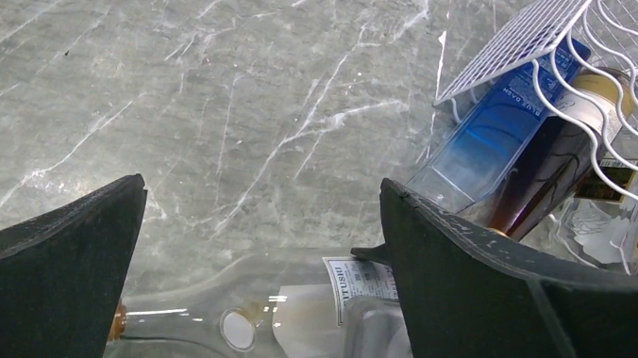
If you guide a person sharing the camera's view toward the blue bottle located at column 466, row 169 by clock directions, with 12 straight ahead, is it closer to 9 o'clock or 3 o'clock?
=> 3 o'clock
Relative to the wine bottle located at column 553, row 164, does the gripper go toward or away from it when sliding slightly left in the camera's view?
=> away from
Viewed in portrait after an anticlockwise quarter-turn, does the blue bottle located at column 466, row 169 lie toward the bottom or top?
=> top
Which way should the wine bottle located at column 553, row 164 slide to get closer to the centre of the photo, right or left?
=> left
